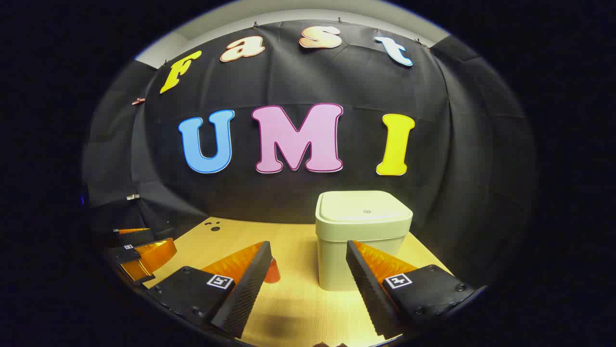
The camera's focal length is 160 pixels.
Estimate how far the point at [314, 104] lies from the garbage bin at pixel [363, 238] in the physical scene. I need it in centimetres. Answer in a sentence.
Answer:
The real-world distance between the garbage bin at pixel [363, 238] and the point at [314, 104] is approximately 52.5 centimetres.
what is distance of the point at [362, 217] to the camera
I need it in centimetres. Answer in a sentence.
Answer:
From where the picture was taken, the point at [362, 217] is about 25.3 centimetres away.
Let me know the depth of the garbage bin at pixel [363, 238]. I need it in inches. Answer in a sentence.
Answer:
The distance from the camera to the garbage bin at pixel [363, 238] is 9.6 inches.
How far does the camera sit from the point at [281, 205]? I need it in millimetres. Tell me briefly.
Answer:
The point at [281, 205] sits 690 millimetres from the camera.
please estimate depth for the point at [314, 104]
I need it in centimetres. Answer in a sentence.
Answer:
Relative to the camera, the point at [314, 104] sits at a depth of 52.5 centimetres.
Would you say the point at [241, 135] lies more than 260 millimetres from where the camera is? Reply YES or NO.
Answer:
YES.
